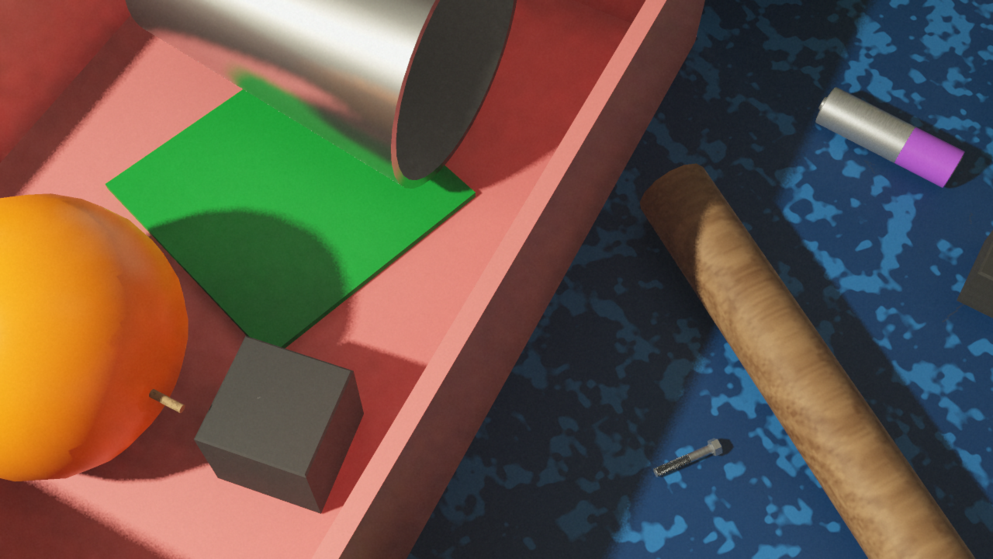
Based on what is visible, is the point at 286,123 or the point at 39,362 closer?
the point at 39,362

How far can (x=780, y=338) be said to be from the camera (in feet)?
1.14

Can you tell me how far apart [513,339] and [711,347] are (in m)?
0.07

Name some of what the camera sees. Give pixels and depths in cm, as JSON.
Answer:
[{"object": "bolt", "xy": [690, 457], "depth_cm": 35.0}, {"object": "cube", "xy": [281, 424], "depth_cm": 31.9}]

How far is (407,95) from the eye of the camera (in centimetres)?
40.8

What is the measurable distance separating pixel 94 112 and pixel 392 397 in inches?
6.18

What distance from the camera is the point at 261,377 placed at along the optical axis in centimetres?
32.6

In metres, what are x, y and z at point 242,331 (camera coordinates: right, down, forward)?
(-0.082, 0.017, 0.370)

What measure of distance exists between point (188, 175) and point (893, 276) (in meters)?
0.24

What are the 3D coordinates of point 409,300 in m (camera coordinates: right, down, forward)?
(-0.029, 0.007, 0.376)

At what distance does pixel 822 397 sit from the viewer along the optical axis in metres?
0.34

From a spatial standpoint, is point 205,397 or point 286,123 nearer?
point 205,397

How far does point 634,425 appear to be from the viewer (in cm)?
35.9

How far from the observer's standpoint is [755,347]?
350 mm

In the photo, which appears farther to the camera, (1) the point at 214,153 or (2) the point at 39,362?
(1) the point at 214,153

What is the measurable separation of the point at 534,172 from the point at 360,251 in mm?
68

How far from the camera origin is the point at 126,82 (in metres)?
0.42

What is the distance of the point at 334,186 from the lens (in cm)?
39.4
